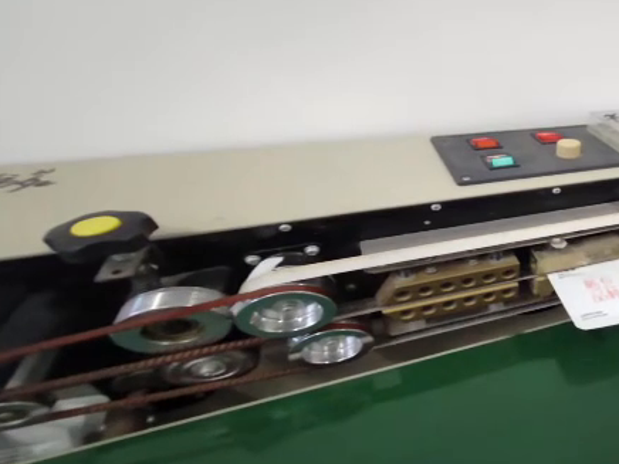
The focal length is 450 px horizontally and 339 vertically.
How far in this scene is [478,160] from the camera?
338mm

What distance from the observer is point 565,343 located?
1.060 feet

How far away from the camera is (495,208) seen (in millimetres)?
312

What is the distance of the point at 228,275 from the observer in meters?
0.34

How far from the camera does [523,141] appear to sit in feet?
1.18

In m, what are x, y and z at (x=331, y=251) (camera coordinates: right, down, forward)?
(0.012, 0.017, 0.330)

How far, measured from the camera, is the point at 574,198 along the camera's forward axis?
0.30m

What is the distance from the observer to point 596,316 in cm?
25.7

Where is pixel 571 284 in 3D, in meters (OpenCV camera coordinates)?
(0.162, 0.054, 0.284)

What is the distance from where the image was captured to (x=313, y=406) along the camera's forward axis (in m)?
0.41

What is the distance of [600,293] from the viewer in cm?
26.9

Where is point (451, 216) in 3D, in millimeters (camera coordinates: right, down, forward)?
(86, -12, 317)
